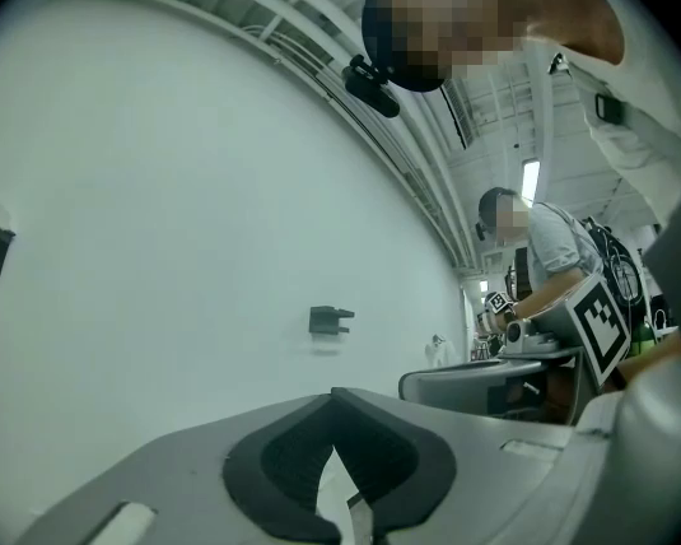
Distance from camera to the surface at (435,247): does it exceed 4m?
no
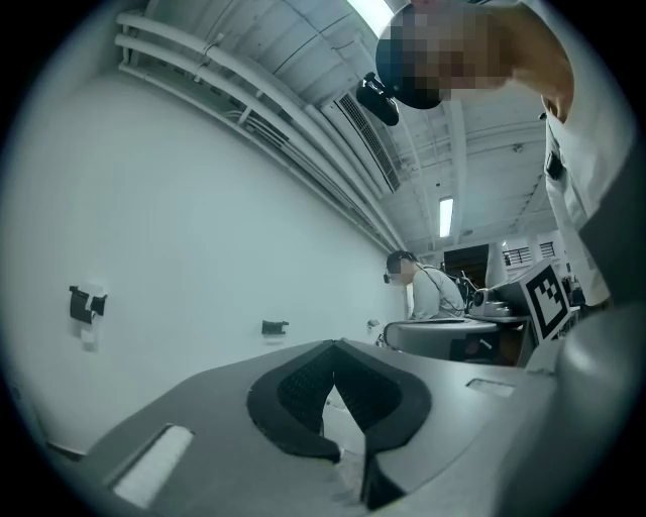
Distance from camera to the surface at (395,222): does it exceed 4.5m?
no
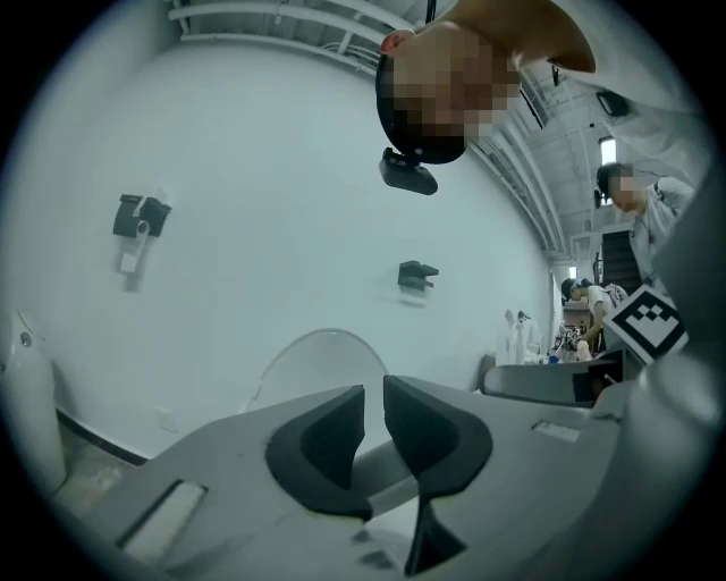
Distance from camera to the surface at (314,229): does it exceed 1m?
no
